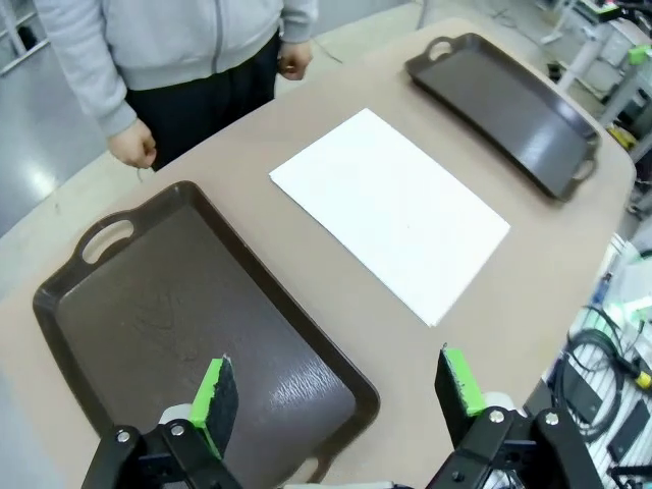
Input: Estimate the distance between the camera and the point at <539, 33>.
Output: about 98.7 inches
Input: Taking 50 inches as the threshold, is the point at <159, 96> beyond it from the camera? True or false?
Output: false
Input: Tell me how far into the scene the point at <255, 387> sits, measured from the camera.
Output: about 15.4 inches
Input: Estimate the distance between the camera and the point at <267, 472>.
Output: about 13.9 inches
Input: Say the depth of the point at <243, 157>.
Output: about 20.5 inches
Input: Guess how far the point at <536, 305> is from the lens.
Output: about 18.5 inches
Input: Give the depth of the point at <128, 25> relative to the camera.
Output: about 16.7 inches
